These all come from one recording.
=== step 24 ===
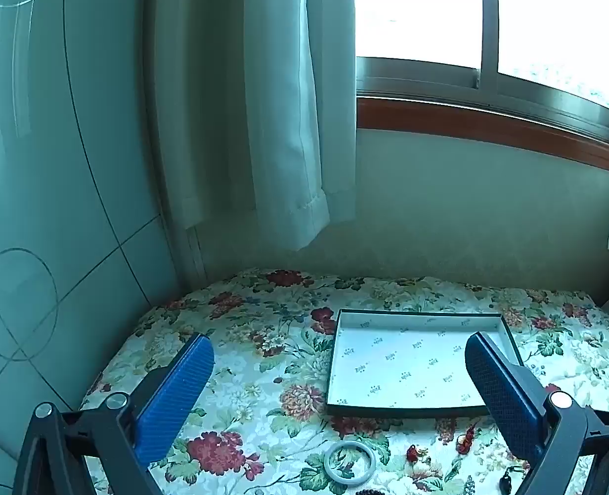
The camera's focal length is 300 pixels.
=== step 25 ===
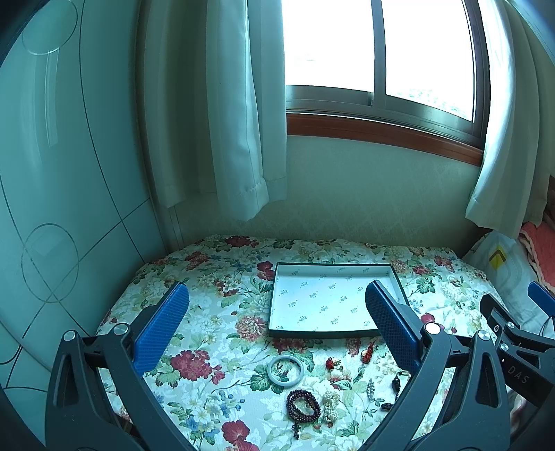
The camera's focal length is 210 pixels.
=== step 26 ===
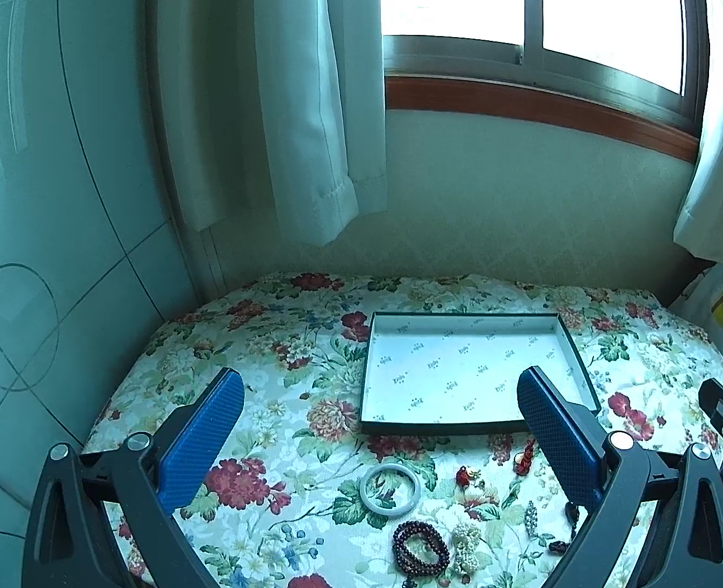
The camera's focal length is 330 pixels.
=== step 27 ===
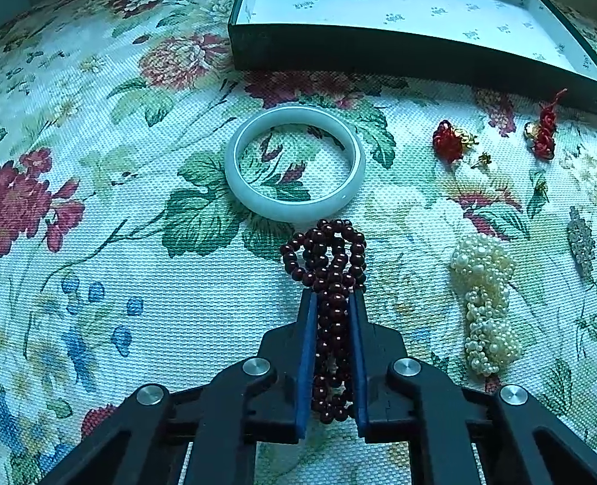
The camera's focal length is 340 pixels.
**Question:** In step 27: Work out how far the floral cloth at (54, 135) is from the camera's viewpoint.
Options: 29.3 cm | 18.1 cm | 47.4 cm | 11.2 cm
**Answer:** 18.1 cm

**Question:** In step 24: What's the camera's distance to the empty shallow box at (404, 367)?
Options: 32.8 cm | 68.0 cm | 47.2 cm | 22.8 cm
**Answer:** 47.2 cm

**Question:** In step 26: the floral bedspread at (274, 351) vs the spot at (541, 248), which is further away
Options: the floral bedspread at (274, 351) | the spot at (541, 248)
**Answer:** the spot at (541, 248)

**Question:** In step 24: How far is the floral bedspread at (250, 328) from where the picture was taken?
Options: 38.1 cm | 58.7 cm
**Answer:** 58.7 cm

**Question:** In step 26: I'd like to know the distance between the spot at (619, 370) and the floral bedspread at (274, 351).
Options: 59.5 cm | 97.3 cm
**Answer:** 59.5 cm

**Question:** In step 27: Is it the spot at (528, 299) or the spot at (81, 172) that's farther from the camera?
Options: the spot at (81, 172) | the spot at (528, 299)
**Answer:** the spot at (81, 172)

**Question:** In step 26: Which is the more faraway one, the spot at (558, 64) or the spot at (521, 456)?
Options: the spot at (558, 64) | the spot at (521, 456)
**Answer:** the spot at (558, 64)

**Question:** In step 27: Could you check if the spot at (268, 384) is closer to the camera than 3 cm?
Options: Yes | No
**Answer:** No

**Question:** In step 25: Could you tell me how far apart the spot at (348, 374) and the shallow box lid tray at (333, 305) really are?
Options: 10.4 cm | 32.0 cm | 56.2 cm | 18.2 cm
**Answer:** 18.2 cm

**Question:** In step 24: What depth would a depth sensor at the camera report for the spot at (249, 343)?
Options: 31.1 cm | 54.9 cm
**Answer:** 54.9 cm

